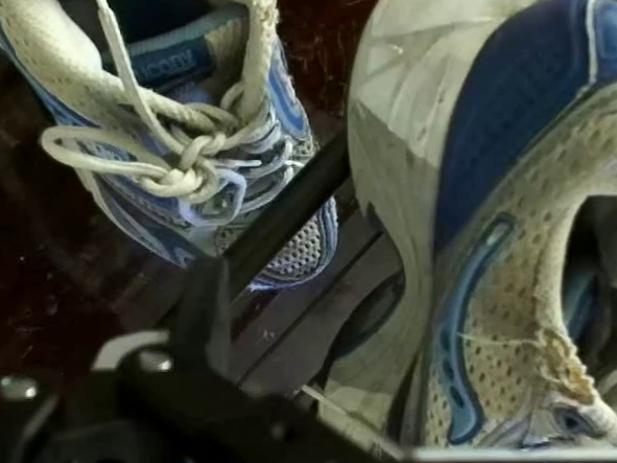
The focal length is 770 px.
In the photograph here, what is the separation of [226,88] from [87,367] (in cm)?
21.3

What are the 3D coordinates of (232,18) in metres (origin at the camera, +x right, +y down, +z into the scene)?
(-0.029, -0.080, 0.283)

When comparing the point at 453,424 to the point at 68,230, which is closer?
the point at 453,424

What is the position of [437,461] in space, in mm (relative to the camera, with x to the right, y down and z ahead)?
(16, 29, 98)

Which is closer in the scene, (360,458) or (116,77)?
(360,458)

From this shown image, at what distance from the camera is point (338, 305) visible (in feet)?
1.688

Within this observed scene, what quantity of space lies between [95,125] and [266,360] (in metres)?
0.254

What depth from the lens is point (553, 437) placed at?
231 mm

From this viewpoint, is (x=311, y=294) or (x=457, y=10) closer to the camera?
(x=457, y=10)

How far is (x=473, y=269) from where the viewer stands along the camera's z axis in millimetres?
216

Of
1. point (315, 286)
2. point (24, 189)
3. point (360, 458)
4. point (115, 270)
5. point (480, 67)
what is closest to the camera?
point (360, 458)

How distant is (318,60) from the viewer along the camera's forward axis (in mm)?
413

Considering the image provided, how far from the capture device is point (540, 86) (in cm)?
19.8

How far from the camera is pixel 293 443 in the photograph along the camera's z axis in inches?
3.58

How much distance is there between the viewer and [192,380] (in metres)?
0.112

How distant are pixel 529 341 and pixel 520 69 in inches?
2.86

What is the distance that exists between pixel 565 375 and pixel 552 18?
9.5cm

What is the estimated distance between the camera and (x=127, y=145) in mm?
282

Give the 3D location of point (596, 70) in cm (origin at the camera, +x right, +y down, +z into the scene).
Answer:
(7.1, -4.0, 18.8)

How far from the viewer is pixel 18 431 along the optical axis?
100 mm

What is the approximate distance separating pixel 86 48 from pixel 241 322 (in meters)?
0.249

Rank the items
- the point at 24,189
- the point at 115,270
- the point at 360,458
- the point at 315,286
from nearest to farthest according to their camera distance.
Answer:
the point at 360,458 → the point at 24,189 → the point at 115,270 → the point at 315,286

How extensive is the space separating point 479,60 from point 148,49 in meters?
0.132
